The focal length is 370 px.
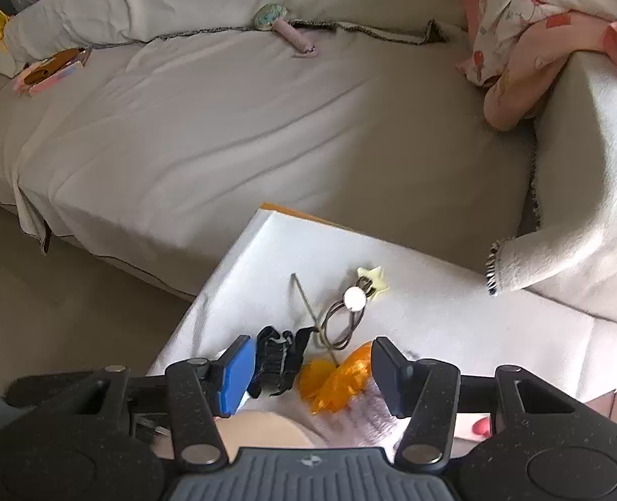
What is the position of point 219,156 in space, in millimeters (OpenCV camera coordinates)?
(-136, -143, 549)

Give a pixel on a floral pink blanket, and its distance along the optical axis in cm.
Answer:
[582, 2], 26.1 cm

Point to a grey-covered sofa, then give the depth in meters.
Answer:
(231, 128), 0.579 meters

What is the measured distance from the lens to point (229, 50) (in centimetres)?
74.2

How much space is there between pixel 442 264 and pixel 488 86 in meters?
0.374

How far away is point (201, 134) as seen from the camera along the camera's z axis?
23.28 inches

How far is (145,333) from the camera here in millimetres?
920

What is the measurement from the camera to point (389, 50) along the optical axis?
0.638 metres

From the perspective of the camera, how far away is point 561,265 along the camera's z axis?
0.704 feet

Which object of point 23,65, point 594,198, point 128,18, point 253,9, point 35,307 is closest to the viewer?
point 594,198

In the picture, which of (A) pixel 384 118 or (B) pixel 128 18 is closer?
(A) pixel 384 118

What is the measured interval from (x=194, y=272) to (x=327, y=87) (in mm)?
375

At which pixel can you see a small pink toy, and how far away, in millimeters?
(285, 27), 718 millimeters

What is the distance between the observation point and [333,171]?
1.605 feet

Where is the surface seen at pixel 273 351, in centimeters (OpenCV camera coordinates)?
(-2.7, 7.9, 28.4)

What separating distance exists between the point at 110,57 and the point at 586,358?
1.307 metres

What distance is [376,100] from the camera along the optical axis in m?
0.556

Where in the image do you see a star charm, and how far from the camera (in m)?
(375,280), 0.316 m

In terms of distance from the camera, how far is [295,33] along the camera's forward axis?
0.694 meters

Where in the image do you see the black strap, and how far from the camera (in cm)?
(278, 359), 28.2 cm

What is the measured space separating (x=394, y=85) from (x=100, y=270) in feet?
3.276

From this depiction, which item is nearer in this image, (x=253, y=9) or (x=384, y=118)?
(x=384, y=118)
